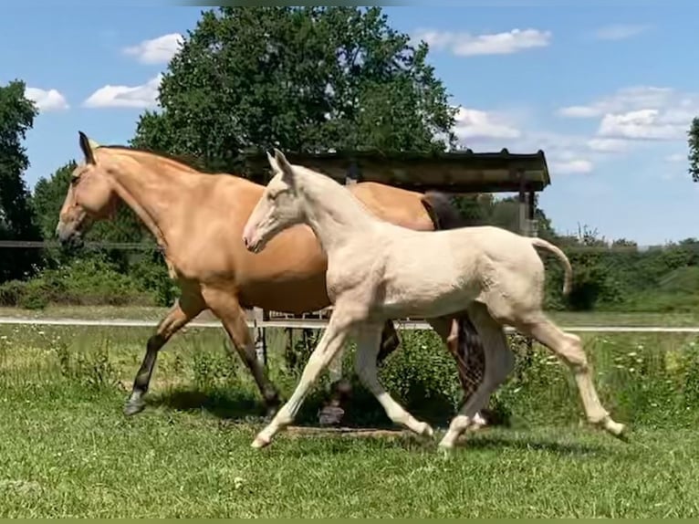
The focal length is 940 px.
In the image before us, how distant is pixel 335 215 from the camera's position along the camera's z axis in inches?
241

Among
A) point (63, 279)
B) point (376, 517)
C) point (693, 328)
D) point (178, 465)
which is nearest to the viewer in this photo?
point (376, 517)

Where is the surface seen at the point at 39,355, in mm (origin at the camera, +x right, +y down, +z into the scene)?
(-3072, 927, 9320)

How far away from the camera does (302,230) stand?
744 cm

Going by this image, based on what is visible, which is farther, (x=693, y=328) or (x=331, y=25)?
(x=331, y=25)

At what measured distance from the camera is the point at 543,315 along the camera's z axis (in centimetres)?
585

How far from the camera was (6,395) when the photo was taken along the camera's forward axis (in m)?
8.43

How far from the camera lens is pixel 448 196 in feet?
25.3

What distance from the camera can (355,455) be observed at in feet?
19.3

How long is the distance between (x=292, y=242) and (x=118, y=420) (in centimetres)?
199

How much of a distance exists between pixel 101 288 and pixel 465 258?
10.2m

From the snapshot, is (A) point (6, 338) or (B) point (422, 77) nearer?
(A) point (6, 338)

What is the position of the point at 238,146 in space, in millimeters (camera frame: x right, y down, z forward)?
(-4438, -4620, 37625)

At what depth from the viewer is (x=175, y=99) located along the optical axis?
1463 inches

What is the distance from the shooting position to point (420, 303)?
19.5 ft

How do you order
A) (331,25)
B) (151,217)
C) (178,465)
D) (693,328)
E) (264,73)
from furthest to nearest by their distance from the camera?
(264,73) → (331,25) → (693,328) → (151,217) → (178,465)

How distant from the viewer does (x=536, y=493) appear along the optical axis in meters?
4.84

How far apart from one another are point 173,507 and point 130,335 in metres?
5.35

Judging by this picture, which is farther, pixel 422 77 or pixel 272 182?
pixel 422 77

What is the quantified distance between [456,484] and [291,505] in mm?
942

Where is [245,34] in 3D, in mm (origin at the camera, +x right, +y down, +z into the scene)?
(-3918, -8537, 35250)

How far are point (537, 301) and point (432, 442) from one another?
45.7 inches

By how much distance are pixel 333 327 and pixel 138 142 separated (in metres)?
35.2
